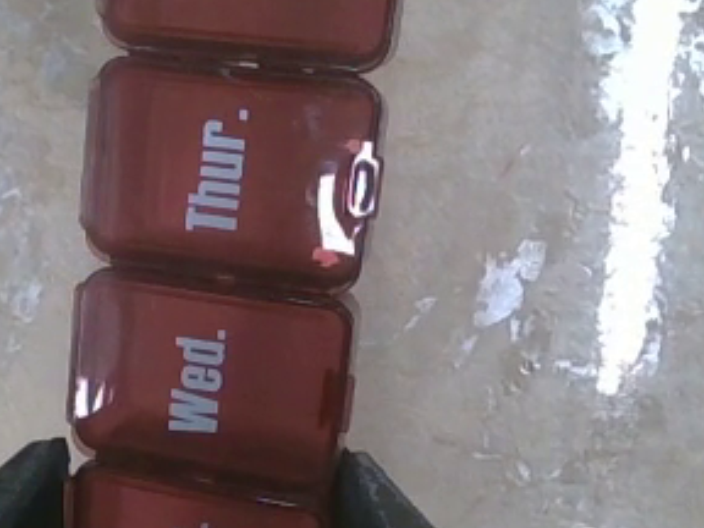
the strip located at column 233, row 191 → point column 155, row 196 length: 0.01 m
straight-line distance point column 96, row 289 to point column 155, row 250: 0.01 m
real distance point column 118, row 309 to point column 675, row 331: 0.12 m
